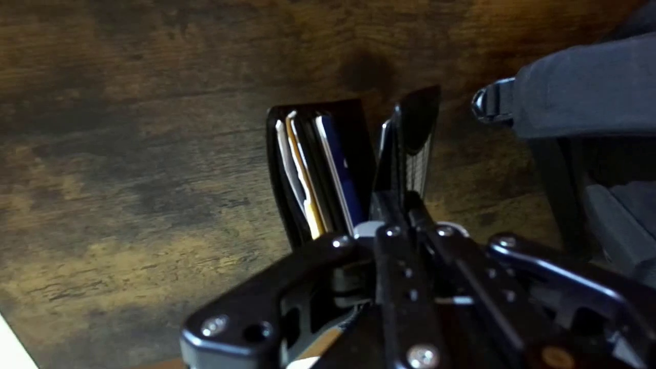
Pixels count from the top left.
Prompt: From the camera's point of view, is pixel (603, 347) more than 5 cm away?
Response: yes

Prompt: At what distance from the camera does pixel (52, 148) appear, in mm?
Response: It's about 231 mm away.

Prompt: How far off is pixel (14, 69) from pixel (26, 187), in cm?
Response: Close to 7.4 cm.

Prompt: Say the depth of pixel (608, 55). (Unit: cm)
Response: 19.3 cm, roughly.

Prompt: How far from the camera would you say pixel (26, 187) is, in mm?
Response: 239 mm, roughly.

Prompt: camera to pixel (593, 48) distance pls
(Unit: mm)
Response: 200 mm or so.

